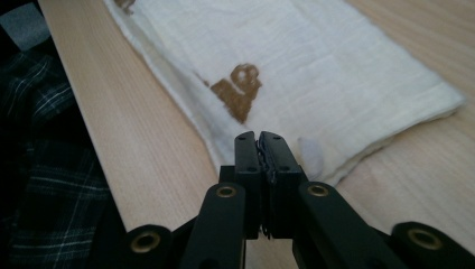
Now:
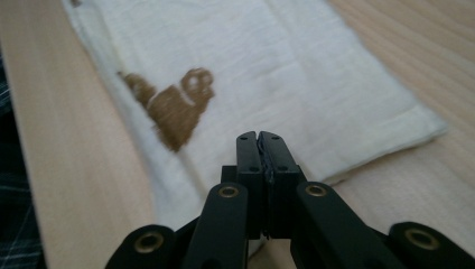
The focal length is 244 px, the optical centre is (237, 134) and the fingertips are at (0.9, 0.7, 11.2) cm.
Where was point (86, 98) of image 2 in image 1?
[143, 93]
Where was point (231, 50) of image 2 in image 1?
[271, 48]
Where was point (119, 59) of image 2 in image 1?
[171, 60]
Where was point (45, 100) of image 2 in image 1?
[105, 97]
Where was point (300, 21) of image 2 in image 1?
[332, 22]
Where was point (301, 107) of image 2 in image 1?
[341, 90]
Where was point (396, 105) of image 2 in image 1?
[425, 82]
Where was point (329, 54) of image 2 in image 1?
[360, 46]
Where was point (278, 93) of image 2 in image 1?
[319, 80]
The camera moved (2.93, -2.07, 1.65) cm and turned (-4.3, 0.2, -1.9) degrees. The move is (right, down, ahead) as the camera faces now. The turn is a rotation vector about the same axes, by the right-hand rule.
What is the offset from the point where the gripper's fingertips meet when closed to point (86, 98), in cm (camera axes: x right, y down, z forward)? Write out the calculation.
In image 1: (143, 93)
Lens distortion: small
With the camera's turn undone = (143, 93) rotated by (4.3, -0.2, 1.9) degrees = (142, 71)
Shift in x = 142 - 86 = 56 px
Pixels from centre = 142 - 237 = -95 px
Depth = (focal length * move right - pixels from centre * move ahead) / shift = (244 * 2.93 - (-95) * 1.65) / 56 = (714.92 - (-156.75)) / 56 = 871.67 / 56 = 15.6 cm
Right of the camera = (x - centre x) * depth / focal length = (86 - 237) * 15.6 / 244 = -9.7 cm
Down from the camera = (y - centre y) * depth / focal length = (98 - 134) * 15.6 / 244 = -2.3 cm
Offset = (right, down, depth) - fingertips = (-9.7, -2.3, 15.6) - (0.9, 0.7, 11.2) = (-10.6, -3.0, 4.4) cm
Would the fingertips close on that exact spot? no
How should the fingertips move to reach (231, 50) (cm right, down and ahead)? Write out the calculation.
In image 1: (271, 48)
Lens distortion: small
With the camera's turn undone = (271, 48) rotated by (4.3, -0.2, 1.9) degrees = (274, 28)
Shift in x = 274 - 231 = 43 px
Pixels from centre = 274 - 237 = 37 px
Depth = (focal length * move right - pixels from centre * move ahead) / shift = (244 * 2.93 - 37 * 1.65) / 43 = (714.92 - 61.05) / 43 = 653.87 / 43 = 15.2 cm
Right of the camera = (x - centre x) * depth / focal length = (231 - 237) * 15.2 / 244 = -0.4 cm
Down from the camera = (y - centre y) * depth / focal length = (50 - 134) * 15.2 / 244 = -5.2 cm
Offset = (right, down, depth) - fingertips = (-0.4, -5.2, 15.2) - (0.9, 0.7, 11.2) = (-1.3, -5.9, 4.0) cm
Would the fingertips close on that exact spot? no
